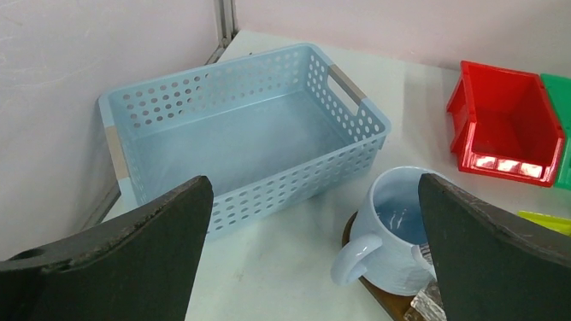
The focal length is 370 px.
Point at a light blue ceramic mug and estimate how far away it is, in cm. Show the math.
Position in the image: (379, 256)
Edges: (383, 289), (384, 172)
Size in pixels = √((384 − 383)² + (289 − 172)²) = 117 px
Physical size ≈ 11.1 cm
Distance = focal length × physical size ÷ size in pixels = 370 × 11.1 ÷ 117 = 35.1 cm
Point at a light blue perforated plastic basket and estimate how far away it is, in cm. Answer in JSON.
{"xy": [244, 121], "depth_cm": 54.2}
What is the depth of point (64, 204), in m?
0.418
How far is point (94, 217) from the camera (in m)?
0.462
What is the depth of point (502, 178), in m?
0.482
